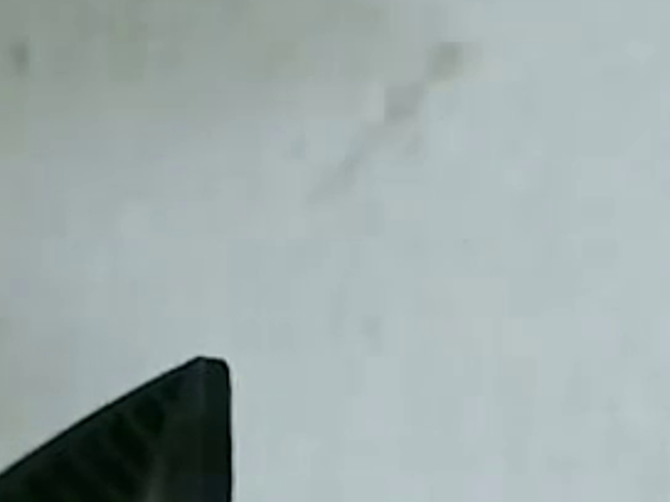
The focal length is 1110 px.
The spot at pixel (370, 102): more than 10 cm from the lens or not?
yes
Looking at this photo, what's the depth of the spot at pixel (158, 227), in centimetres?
Its depth is about 20.3 cm.
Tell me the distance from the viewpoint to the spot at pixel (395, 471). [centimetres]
The spot at pixel (395, 471) sits about 20.8 cm away.
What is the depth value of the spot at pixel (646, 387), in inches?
Looks like 8.5 in.
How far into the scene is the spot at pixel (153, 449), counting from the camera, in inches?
It's 4.5 in away.
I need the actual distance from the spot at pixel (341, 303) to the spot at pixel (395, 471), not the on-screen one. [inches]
approx 1.3 in
